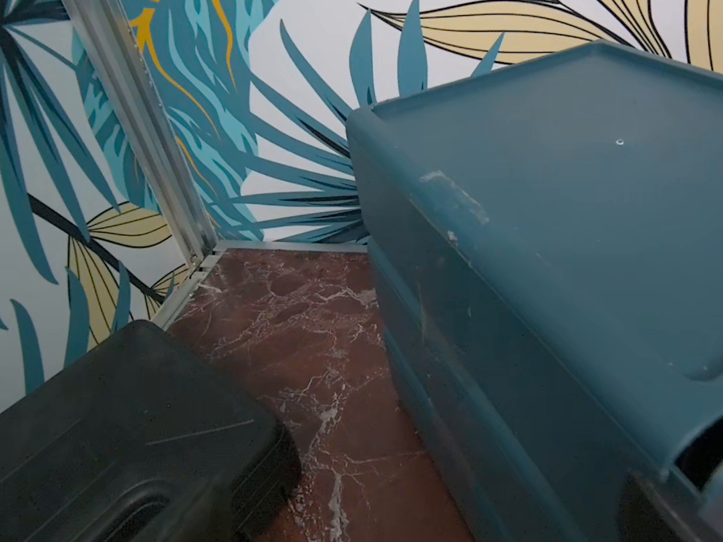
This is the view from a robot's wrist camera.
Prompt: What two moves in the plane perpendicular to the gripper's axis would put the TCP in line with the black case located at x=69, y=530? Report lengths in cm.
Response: left 19.4, then down 15.6

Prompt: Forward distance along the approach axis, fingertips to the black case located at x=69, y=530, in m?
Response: 0.090

